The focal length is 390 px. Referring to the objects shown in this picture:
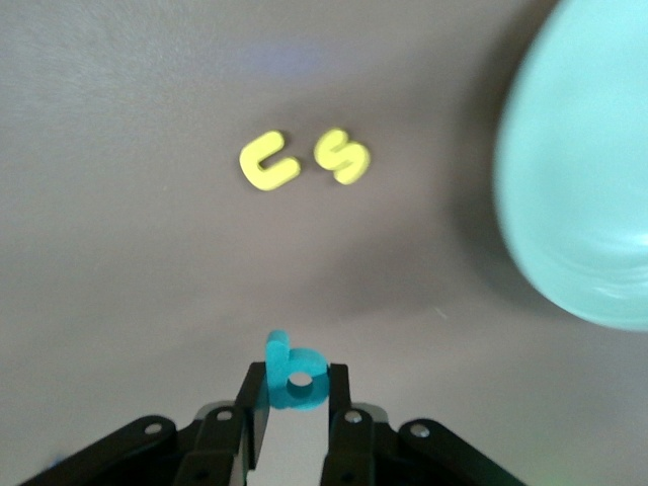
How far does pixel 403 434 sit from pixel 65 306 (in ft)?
0.646

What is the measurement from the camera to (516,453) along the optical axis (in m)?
0.282

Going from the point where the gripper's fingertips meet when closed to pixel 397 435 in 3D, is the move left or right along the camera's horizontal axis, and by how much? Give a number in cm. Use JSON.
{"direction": "right", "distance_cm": 3.1}

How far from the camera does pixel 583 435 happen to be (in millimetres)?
278

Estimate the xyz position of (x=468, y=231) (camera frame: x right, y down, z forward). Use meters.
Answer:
(0.076, -0.007, 0.209)

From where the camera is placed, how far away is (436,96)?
0.181 m

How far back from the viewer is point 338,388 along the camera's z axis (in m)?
0.136

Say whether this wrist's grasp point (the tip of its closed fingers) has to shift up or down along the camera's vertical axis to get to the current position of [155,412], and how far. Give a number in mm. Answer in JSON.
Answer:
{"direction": "down", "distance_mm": 48}

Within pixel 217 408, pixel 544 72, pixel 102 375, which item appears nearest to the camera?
pixel 217 408

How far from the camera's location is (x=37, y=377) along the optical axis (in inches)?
9.12

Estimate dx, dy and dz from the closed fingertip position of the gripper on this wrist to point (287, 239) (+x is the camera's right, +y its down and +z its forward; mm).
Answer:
(-10, -62, 42)

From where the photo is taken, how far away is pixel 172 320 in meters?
0.221

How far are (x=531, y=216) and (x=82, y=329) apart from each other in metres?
0.250

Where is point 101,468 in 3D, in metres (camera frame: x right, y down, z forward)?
(-0.055, 0.055, 0.095)

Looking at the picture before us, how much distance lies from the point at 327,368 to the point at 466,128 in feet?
0.423

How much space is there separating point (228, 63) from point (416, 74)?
0.084 metres

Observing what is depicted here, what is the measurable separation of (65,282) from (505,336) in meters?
0.254

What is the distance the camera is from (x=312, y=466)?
0.276m

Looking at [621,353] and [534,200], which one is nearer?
[534,200]

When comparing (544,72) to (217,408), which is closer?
(217,408)

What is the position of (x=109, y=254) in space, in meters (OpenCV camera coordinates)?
(-0.113, 0.005, 0.203)

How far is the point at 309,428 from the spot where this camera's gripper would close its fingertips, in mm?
116

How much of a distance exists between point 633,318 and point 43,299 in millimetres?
323

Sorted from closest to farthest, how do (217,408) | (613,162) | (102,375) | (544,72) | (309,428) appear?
(217,408) < (544,72) < (613,162) < (102,375) < (309,428)

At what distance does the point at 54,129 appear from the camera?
7.00 inches

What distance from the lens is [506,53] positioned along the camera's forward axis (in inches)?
6.91
